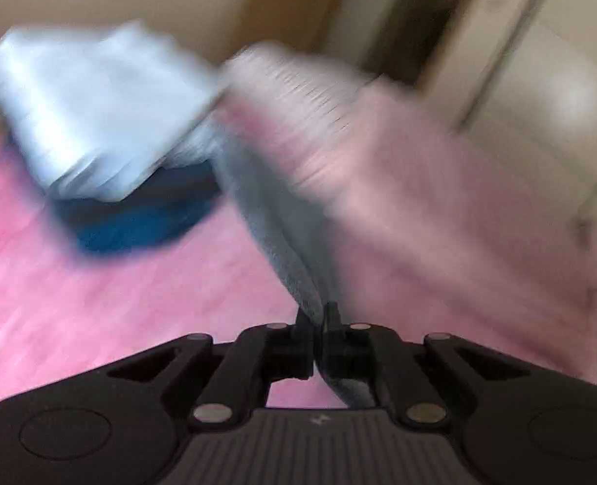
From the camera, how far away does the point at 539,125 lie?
5.331 ft

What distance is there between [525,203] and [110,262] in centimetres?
73.6

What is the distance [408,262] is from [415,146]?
21.2 centimetres

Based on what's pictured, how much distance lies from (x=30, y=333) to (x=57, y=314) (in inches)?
1.44

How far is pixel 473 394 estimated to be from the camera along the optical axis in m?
0.065

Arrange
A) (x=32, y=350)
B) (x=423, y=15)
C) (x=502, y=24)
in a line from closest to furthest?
(x=32, y=350), (x=502, y=24), (x=423, y=15)

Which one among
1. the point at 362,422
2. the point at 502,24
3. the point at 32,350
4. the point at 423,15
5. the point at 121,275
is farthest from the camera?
the point at 423,15

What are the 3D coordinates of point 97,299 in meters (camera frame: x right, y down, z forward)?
(-0.207, 0.061, 0.330)

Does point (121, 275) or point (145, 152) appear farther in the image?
point (121, 275)

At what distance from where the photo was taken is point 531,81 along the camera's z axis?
1535 mm

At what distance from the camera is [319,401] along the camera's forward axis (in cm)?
36.5

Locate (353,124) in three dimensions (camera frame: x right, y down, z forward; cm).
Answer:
(11.1, -24.0, 70.9)

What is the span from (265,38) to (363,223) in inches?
59.57

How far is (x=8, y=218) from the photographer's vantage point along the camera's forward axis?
323 mm

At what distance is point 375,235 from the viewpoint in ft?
2.107

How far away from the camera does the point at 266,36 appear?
66.66 inches

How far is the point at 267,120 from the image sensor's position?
78.0cm

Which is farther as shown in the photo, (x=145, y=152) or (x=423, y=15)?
(x=423, y=15)

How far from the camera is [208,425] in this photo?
2.39 inches

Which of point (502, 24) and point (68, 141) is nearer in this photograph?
point (68, 141)

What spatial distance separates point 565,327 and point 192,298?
0.626 m

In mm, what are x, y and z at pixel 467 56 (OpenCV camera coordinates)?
(830, -916, 1496)

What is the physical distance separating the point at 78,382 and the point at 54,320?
0.966 feet
